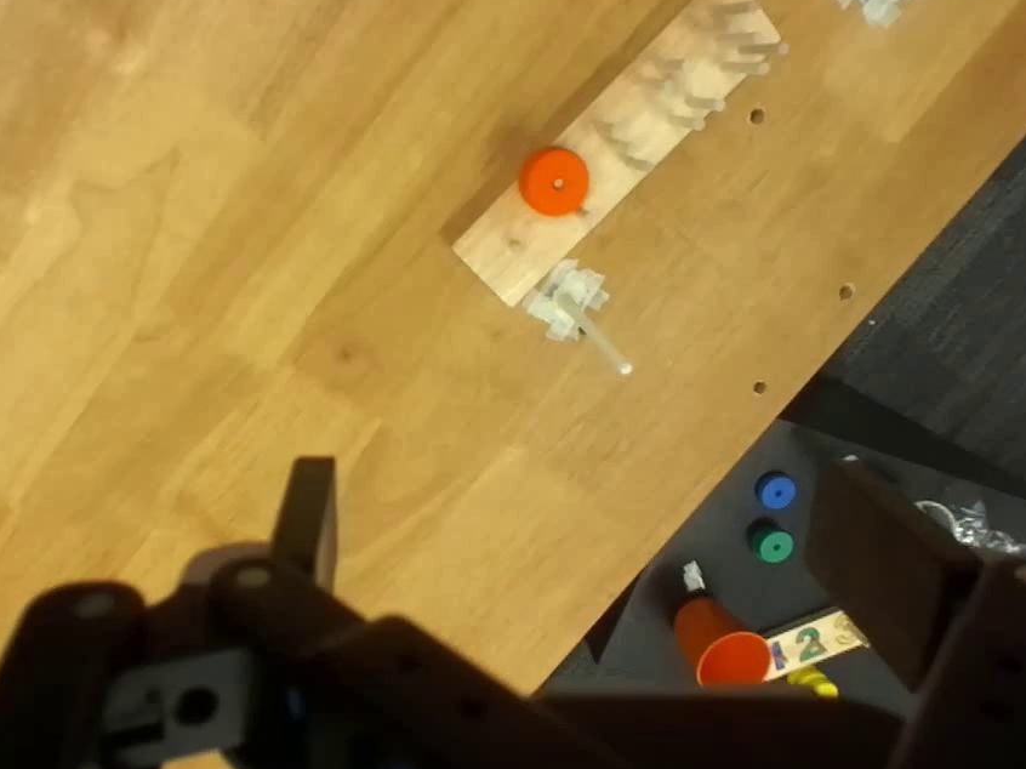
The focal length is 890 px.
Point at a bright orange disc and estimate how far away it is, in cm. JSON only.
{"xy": [556, 178], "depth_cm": 49.3}
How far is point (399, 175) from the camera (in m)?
0.51
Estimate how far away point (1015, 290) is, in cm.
144.9
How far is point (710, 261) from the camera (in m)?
0.55
